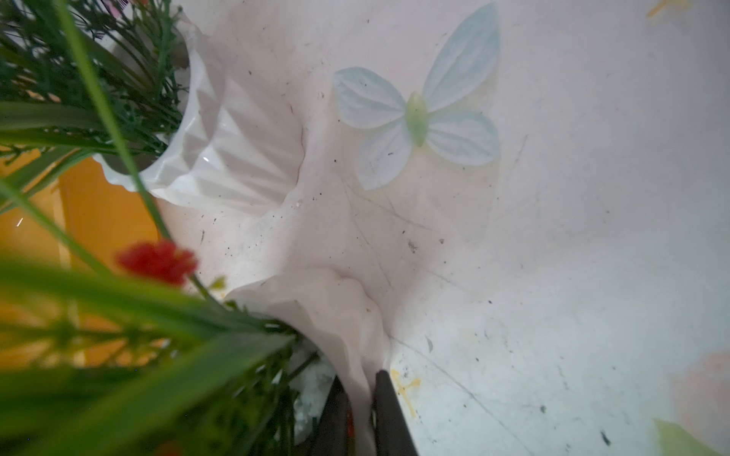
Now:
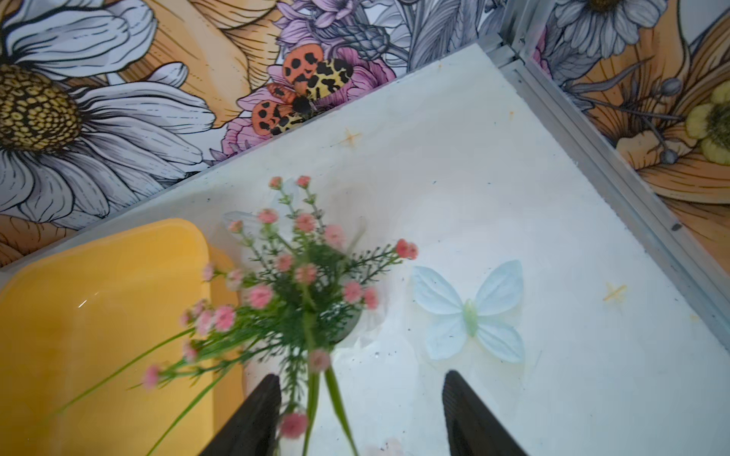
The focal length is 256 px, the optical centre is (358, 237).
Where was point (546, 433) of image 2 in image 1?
[532, 250]
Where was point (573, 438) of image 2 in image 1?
[575, 249]
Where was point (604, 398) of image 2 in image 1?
[635, 180]
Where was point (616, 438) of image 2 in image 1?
[652, 236]
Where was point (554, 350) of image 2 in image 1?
[550, 129]
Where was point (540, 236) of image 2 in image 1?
out of view
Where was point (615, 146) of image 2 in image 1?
out of view
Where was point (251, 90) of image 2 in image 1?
out of view
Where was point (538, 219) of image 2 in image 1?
out of view
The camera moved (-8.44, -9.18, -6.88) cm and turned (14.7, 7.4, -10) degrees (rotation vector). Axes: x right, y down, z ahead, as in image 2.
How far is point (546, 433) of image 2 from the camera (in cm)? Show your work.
In image 1: (532, 250)
Lens distortion: small, but non-square pixels can throw off triangulation
Depth: about 20.8 cm
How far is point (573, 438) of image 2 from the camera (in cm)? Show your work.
In image 1: (575, 249)
Lens distortion: small, but non-square pixels can throw off triangulation
Depth: about 20.4 cm
